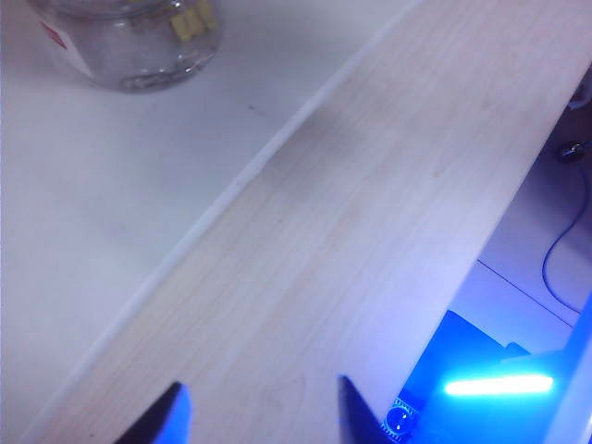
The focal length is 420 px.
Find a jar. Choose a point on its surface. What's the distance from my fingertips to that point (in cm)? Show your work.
Where the fingertips would meet: pixel (262, 391), depth ≈ 9.5 cm
Jar: pixel (130, 45), depth ≈ 25.1 cm
Ahead = object depth - fingertip depth = 25.1 - 9.5 = 15.6 cm
Right of the fingertips ≈ -9.3 cm
Down from the fingertips ≈ -14.3 cm
Total distance = √(ahead² + right² + down²) = √(15.6² + (-9.3)² + (-14.3)²) = 23.1 cm
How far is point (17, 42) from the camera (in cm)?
24.4
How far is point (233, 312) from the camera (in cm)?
27.5
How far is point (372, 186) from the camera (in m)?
0.311
